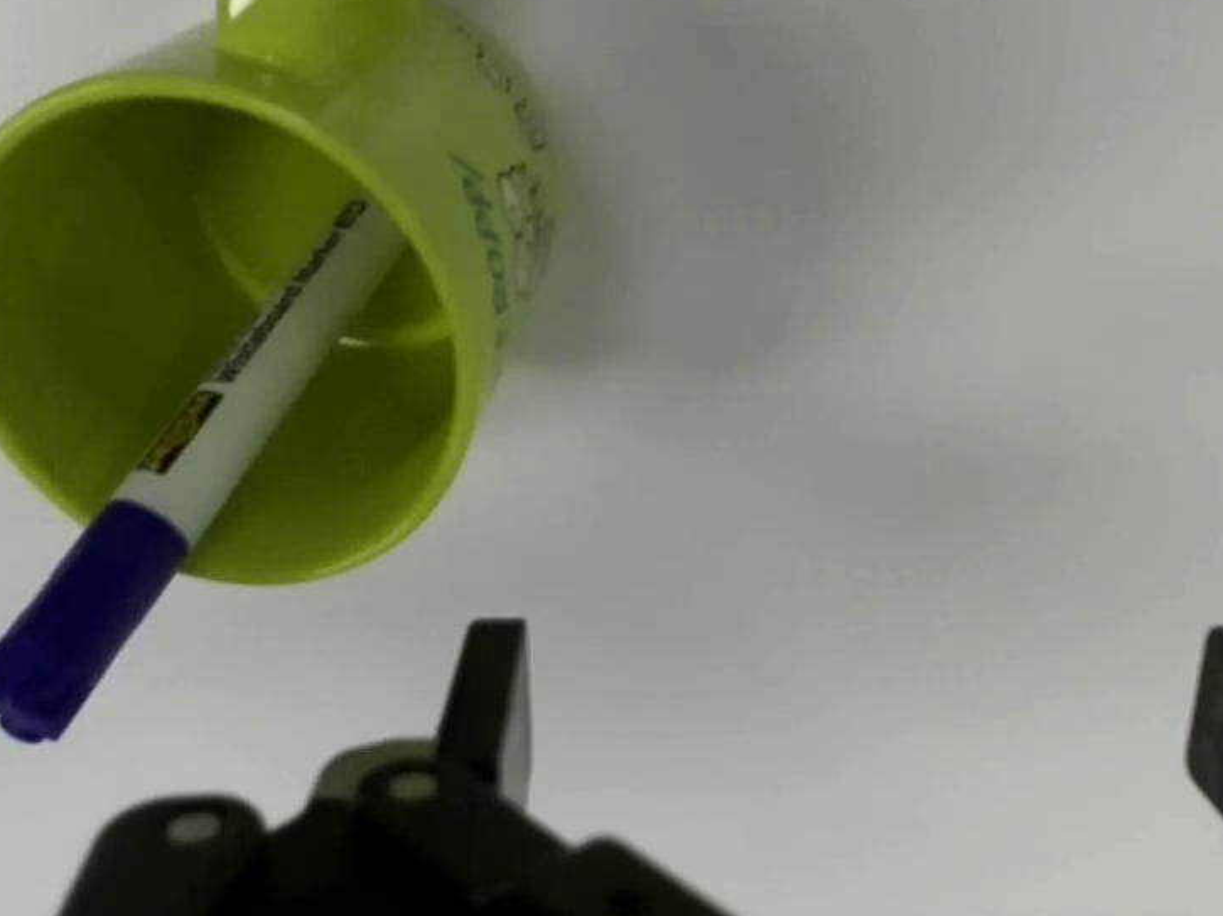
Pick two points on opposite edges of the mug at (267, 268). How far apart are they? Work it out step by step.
Actual size: about 12.2 cm
Endpoints: (41, 489), (498, 45)
Size in pixels = sqrt((498 - 41)^2 + (489 - 45)^2) = 637 px
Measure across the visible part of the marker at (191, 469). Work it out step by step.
Actual size: about 1.5 cm
Endpoints: (155, 442), (228, 496)
Size in pixels = sqrt((228 - 155)^2 + (496 - 442)^2) = 91 px
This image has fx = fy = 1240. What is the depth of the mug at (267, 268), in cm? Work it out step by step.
Depth = focal length * actual size / size in pixels = 1240 * 12.2 / 637 = 23.7 cm
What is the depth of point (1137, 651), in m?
0.323
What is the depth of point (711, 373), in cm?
29.3
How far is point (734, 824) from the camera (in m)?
0.372
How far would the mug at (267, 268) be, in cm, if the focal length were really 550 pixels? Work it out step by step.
Depth = focal length * actual size / size in pixels = 550 * 12.2 / 637 = 10.5 cm
